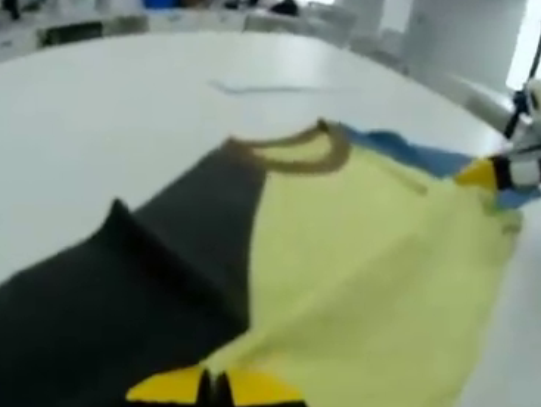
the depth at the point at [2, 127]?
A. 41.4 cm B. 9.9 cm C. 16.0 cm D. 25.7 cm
D
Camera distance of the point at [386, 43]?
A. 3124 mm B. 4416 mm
A
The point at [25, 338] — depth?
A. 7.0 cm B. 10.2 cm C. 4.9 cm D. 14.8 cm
B
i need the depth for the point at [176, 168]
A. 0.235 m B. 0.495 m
A
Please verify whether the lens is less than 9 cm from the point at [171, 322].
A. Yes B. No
B
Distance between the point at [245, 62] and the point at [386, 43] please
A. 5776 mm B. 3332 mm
B
